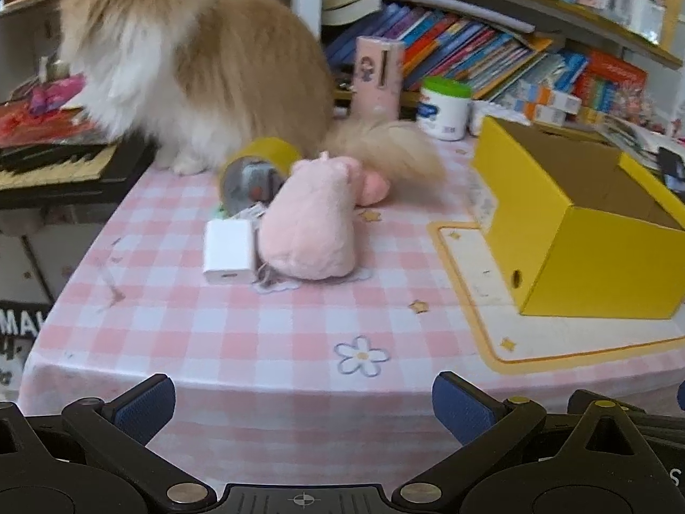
To push the smaller pink soft toy at pixel [371, 184] toward the yellow tape roll, which side of the smaller pink soft toy at pixel [371, 184] does my hand go on, right or left, from the camera's view?
A. left
B. right
B
Cutting away the image from the bottom up, is the pink plush toy at pixel [312, 227] gone before the pink cylinder at pixel [376, 78]?
A. yes
B. no
A
If the image is given a quarter turn counterclockwise, would the pink cylinder at pixel [376, 78] end up above or below the yellow tape roll?
A. below
B. above
B
If the camera's far clipping plane were pulled steadily inward, which of the pink cylinder at pixel [376, 78] or the white charger block at pixel [228, 251] would get clipped first?
A. the pink cylinder
B. the white charger block
A
Which side edge of the frame is the white charger block at pixel [228, 251] farthest from: right or left?
A. left
B. right
B
